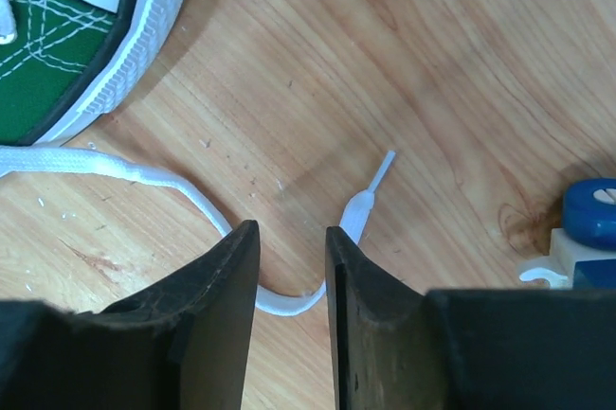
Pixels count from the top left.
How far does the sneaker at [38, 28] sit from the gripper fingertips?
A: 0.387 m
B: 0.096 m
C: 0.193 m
B

